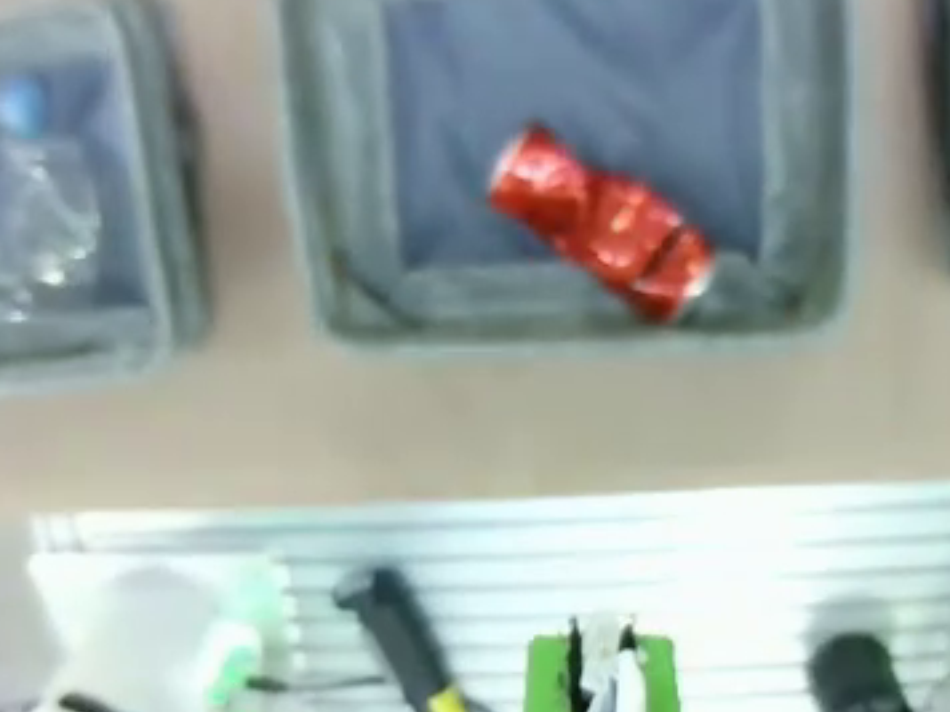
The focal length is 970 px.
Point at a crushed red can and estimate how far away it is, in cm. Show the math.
Pixel: (607, 225)
Edges: (508, 150), (701, 292)
Apparent size = sqrt((701 - 508)^2 + (292 - 150)^2) = 240 px
Real size: about 12.7 cm
Distance from the camera = focal length * real size / apparent size = 970 * 12.7 / 240 = 51.3 cm
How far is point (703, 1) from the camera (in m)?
0.49
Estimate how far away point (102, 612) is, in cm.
78.6
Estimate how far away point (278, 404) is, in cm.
60.3
